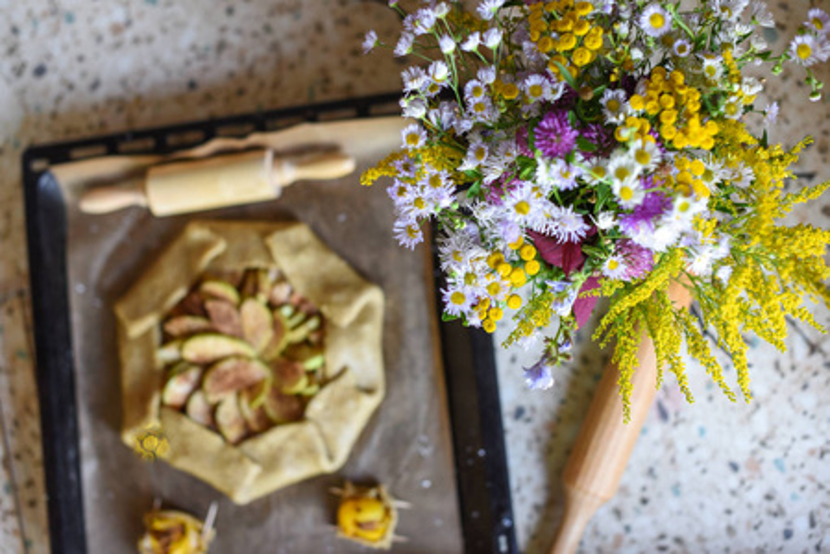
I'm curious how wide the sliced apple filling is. 14.8 centimeters
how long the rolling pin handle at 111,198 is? 5.8 centimeters
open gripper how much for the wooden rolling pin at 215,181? 4.4 centimeters
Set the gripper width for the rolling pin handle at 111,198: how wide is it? 2.2 centimeters
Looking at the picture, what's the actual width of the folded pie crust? 24.5 centimeters
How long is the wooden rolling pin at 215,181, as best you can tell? 24.0 centimeters
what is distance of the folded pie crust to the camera 100.6 centimeters
